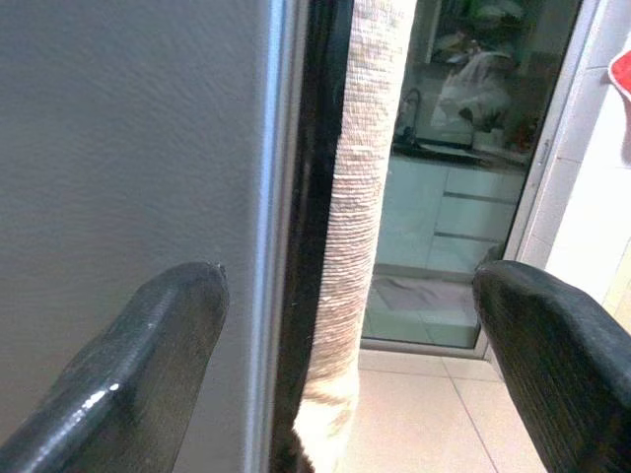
Of the spot at pixel (77, 109) and the spot at pixel (541, 224), the one nearer the lens is the spot at pixel (77, 109).
The spot at pixel (188, 400) sits 7.7 cm from the camera.
The z-distance from the camera to the spot at pixel (88, 36) is 11.7 cm.
The segment joining the spot at pixel (77, 109) and the spot at pixel (181, 381) has a length of 9.7 cm.
